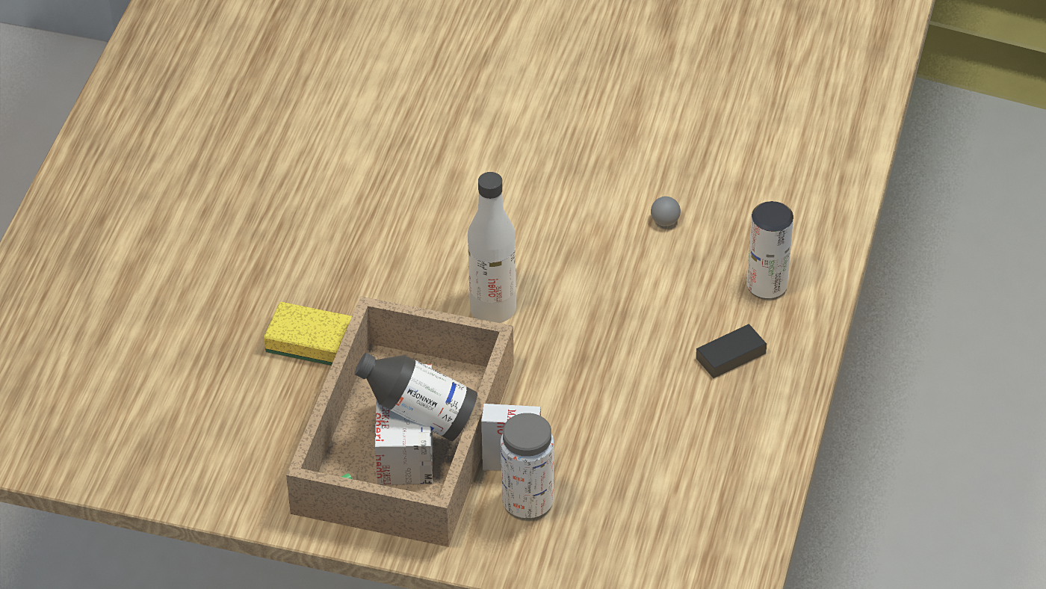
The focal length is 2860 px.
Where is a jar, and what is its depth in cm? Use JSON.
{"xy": [527, 466], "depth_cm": 338.4}
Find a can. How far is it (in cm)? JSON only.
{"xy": [769, 250], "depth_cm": 363.4}
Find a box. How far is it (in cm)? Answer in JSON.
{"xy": [731, 350], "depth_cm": 361.9}
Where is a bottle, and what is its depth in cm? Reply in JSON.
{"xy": [491, 255], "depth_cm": 358.6}
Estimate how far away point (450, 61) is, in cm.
401.8
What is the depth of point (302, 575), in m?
4.398
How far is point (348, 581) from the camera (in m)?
4.388
